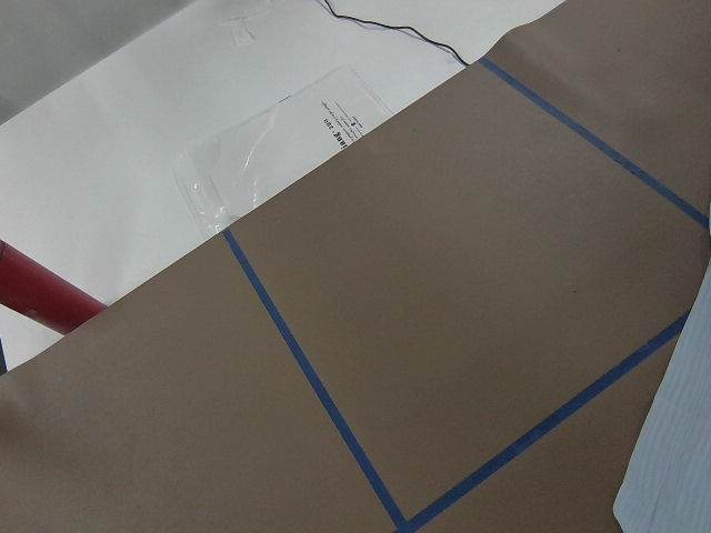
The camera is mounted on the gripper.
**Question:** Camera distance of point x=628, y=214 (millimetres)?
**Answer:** 526 mm

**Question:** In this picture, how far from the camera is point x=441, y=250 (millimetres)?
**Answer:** 560 mm

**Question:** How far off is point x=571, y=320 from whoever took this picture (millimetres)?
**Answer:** 490 mm

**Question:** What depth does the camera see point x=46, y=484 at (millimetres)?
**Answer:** 543 mm

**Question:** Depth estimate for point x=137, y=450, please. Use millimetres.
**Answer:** 536 mm

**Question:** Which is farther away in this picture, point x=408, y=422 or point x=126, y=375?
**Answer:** Point x=126, y=375

